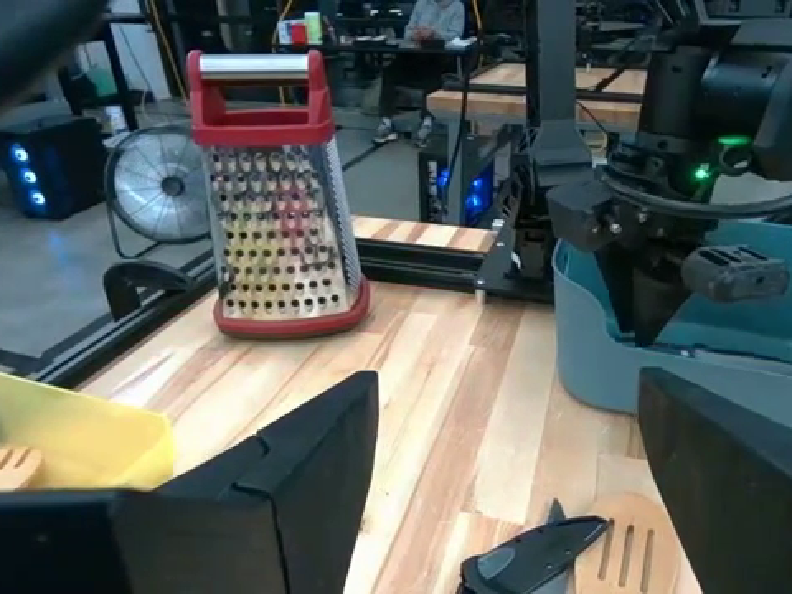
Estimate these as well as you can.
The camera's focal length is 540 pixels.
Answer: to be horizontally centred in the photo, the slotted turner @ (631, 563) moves left.
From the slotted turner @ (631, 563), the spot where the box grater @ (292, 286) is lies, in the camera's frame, 10.6 inches left, 7.0 inches up and 7.3 inches forward.
